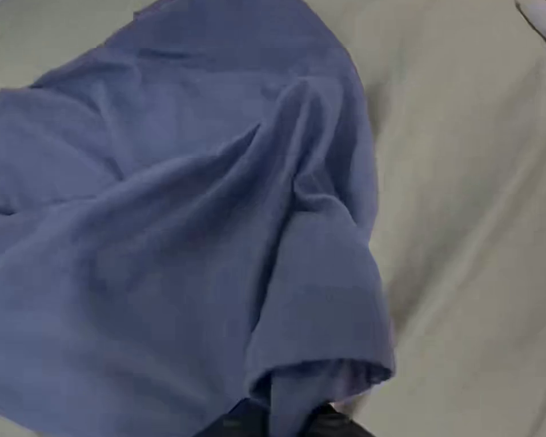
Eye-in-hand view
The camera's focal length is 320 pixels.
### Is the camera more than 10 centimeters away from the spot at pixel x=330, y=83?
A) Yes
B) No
A) Yes

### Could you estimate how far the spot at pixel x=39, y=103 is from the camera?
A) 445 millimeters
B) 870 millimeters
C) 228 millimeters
C) 228 millimeters

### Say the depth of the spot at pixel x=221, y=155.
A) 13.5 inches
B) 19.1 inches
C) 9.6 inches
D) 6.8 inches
D) 6.8 inches

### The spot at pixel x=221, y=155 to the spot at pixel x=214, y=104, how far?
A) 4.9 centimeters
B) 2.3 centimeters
A) 4.9 centimeters

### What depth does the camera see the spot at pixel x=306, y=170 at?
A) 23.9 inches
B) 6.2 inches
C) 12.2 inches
B) 6.2 inches

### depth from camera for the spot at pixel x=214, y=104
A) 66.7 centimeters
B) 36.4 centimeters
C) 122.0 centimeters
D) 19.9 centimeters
D) 19.9 centimeters

